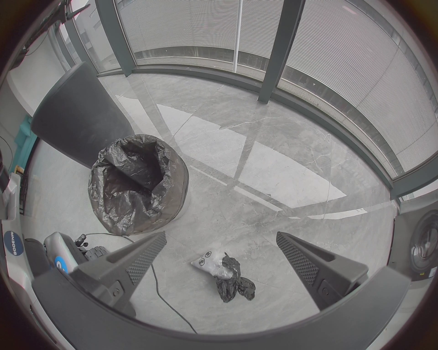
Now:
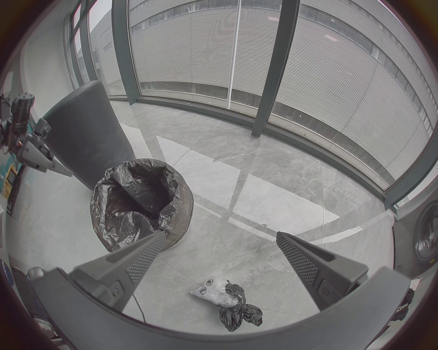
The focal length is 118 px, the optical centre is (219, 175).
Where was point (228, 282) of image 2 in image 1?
[225, 255]
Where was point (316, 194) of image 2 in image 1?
[323, 171]
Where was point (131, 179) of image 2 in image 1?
[124, 158]
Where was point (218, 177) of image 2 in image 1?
[220, 147]
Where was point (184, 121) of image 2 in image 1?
[183, 88]
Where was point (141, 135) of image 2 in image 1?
[138, 108]
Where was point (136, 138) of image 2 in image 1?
[134, 111]
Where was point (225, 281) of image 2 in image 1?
[222, 254]
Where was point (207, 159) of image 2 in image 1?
[208, 128]
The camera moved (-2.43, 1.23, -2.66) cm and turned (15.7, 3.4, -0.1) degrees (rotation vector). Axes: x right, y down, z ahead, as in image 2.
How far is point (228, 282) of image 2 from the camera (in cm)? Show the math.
In image 1: (225, 255)
Lens distortion: too large to triangulate
Depth by eye ≈ 27.2 cm
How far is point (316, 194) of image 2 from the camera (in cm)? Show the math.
In image 1: (323, 171)
Lens distortion: too large to triangulate
Depth by eye ≈ 52.4 cm
